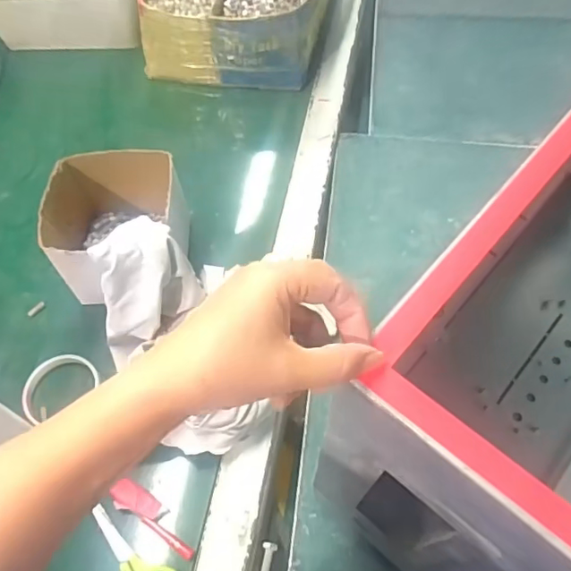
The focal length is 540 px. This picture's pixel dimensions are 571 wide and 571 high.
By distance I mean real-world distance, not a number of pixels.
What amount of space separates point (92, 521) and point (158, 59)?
65.9cm

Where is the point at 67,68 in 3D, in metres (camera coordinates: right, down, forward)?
(-0.360, -0.358, 0.873)

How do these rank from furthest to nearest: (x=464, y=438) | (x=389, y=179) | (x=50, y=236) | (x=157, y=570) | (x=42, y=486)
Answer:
(x=389, y=179) > (x=50, y=236) > (x=157, y=570) > (x=464, y=438) > (x=42, y=486)

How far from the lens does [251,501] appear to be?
0.52m

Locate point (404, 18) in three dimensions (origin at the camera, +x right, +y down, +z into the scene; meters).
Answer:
(0.199, -0.449, 0.915)

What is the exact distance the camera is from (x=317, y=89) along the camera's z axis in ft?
2.69

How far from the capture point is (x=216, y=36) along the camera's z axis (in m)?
0.76

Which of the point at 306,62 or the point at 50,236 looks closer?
the point at 50,236

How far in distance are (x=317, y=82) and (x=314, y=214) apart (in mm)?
255

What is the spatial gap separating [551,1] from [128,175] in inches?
28.20

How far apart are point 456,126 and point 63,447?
727mm

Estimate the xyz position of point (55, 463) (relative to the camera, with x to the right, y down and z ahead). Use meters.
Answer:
(-0.096, 0.074, 0.220)

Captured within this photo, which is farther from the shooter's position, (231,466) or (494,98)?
(494,98)

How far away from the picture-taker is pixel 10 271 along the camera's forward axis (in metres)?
0.68

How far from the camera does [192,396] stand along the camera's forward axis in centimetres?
22.4

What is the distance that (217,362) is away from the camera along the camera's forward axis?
225 mm

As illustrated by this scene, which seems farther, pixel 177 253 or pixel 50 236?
pixel 50 236

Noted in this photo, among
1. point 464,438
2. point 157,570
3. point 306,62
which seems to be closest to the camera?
point 464,438

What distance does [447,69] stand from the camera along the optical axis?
851 mm

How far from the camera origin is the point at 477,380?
589 mm

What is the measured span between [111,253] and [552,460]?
1.576 ft

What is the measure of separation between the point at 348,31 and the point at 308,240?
0.42 metres

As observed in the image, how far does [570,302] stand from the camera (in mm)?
637
